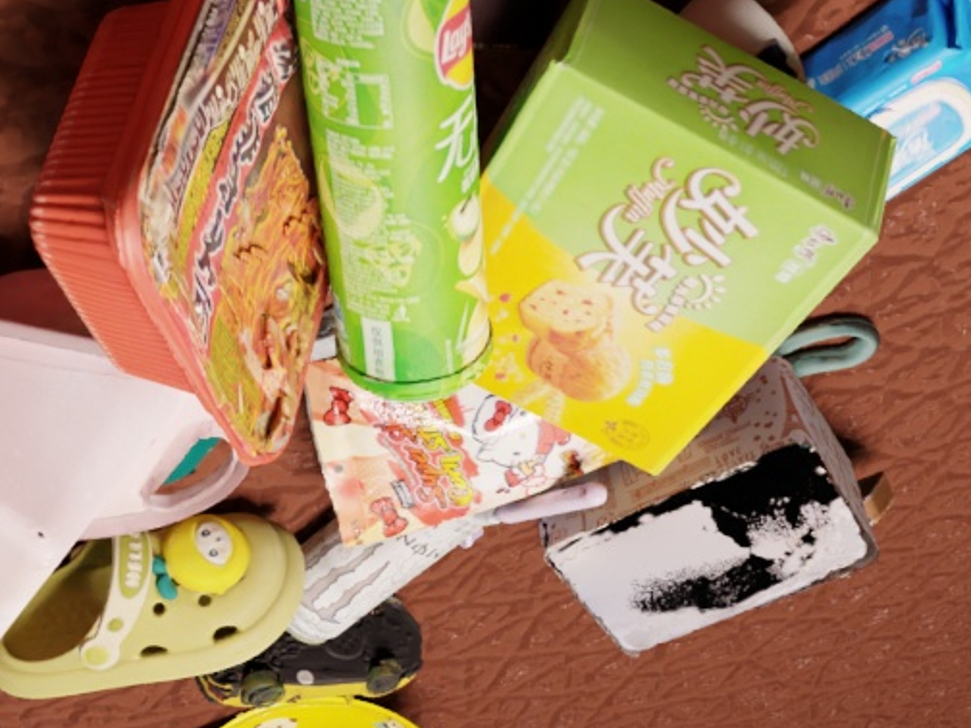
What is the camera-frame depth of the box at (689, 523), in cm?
111.7
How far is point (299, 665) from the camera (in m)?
1.11
